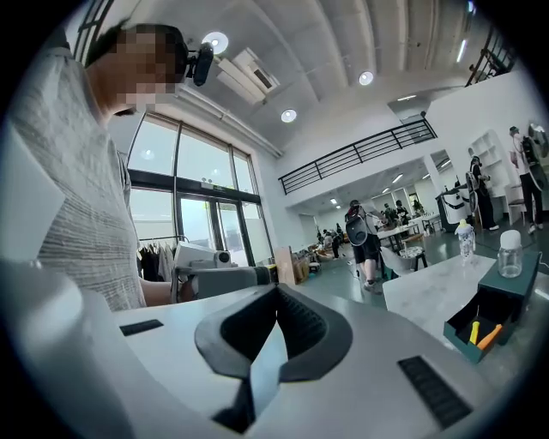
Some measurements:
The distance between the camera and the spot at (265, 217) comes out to 13 ft.
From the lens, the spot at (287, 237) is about 15 ft away.
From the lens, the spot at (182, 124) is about 8 ft away.
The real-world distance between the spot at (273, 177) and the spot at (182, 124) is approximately 11 ft.
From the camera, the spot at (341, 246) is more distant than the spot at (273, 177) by 3 ft.
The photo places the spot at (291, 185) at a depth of 16 ft.
